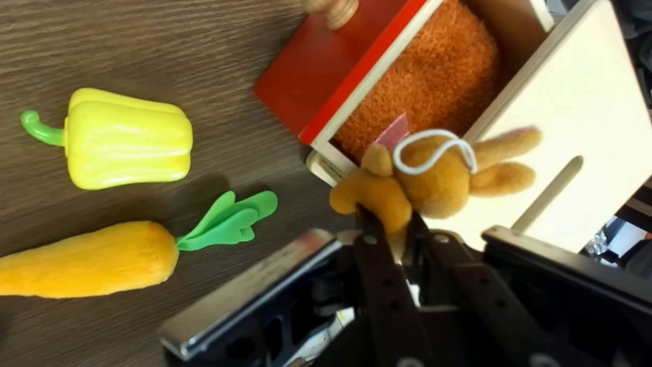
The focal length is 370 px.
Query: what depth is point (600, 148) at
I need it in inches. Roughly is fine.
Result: 8
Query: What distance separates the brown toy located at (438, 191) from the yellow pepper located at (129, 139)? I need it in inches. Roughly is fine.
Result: 6
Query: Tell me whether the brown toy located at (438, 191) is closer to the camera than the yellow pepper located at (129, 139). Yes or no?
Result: Yes.
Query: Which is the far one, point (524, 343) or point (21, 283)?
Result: point (21, 283)
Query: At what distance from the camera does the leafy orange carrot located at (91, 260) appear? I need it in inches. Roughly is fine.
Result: 8
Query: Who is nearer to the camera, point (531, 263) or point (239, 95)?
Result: point (531, 263)
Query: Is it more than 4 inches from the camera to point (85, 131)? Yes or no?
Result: Yes.
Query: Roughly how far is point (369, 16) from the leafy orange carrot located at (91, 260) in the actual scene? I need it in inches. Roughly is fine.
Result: 8
